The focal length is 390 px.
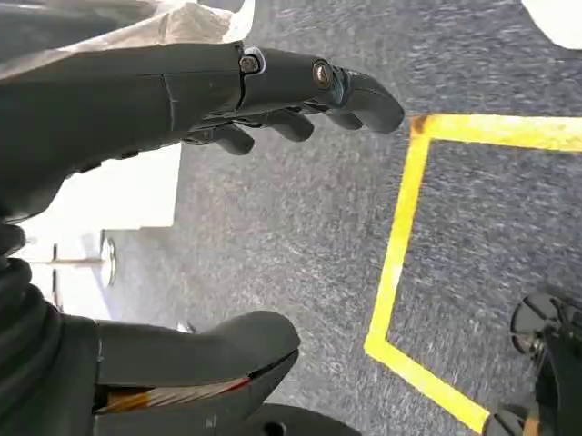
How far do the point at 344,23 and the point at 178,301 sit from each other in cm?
125.2

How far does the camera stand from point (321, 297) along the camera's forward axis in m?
0.895

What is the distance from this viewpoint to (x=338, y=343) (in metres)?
0.840

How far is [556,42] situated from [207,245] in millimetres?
1169

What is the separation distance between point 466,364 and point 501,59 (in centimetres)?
46.9

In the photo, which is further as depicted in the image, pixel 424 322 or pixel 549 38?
pixel 424 322

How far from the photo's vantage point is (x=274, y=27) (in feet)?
3.561

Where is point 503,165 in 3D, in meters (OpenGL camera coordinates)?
(0.311, 0.076, -0.564)

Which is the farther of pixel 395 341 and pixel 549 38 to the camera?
pixel 395 341

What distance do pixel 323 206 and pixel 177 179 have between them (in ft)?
3.227

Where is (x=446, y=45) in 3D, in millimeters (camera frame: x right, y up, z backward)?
(261, 288, -645)

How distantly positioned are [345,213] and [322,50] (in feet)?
1.298

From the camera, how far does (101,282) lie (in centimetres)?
285.6

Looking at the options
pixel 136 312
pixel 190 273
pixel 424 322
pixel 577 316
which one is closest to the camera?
pixel 577 316

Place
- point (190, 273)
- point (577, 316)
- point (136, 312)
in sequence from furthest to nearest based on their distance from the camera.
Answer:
1. point (136, 312)
2. point (190, 273)
3. point (577, 316)

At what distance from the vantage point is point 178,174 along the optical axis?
1.678 metres

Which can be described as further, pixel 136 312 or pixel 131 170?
pixel 136 312

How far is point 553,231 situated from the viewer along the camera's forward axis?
0.508 meters

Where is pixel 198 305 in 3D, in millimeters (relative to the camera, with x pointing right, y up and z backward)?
(-344, -328, -1458)

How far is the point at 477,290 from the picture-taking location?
590 millimetres

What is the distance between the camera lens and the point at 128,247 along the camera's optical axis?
2330 millimetres

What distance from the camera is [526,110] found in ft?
1.770

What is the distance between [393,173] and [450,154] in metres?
0.121
